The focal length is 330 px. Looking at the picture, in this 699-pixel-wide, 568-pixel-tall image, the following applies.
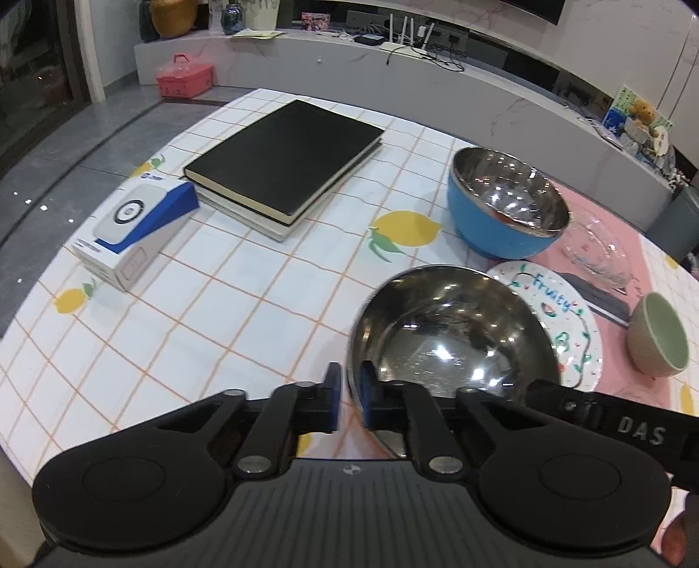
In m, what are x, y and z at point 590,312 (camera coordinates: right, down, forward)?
(0.239, 0.020, 0.261)

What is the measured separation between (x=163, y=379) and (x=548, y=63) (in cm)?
175.8

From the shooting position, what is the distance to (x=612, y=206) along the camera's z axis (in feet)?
3.82

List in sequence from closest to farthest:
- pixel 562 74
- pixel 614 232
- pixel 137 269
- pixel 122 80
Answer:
pixel 137 269, pixel 614 232, pixel 562 74, pixel 122 80

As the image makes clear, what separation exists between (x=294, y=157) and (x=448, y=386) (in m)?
0.26

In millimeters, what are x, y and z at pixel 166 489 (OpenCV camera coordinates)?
(-35, 37, 46)

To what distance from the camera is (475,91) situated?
1.08 metres

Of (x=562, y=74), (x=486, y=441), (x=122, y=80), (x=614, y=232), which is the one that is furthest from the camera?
(x=122, y=80)

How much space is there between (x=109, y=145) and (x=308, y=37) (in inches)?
40.04

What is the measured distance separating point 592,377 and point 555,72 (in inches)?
62.25

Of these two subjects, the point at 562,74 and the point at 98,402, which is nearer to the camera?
the point at 98,402

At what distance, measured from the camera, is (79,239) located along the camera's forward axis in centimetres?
21.7

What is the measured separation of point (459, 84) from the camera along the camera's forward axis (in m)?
1.08

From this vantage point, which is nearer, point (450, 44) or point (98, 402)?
point (98, 402)

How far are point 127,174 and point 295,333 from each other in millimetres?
1137

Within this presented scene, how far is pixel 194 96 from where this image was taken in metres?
1.30

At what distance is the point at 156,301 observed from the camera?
0.23m

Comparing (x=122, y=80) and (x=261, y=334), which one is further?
(x=122, y=80)

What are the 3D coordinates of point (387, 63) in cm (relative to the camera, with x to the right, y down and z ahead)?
(15.1, -94.6, 110.5)

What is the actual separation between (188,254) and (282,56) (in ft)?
4.64

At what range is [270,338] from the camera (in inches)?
8.91

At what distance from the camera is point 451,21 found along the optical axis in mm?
1038

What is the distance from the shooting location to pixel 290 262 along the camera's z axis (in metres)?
0.27
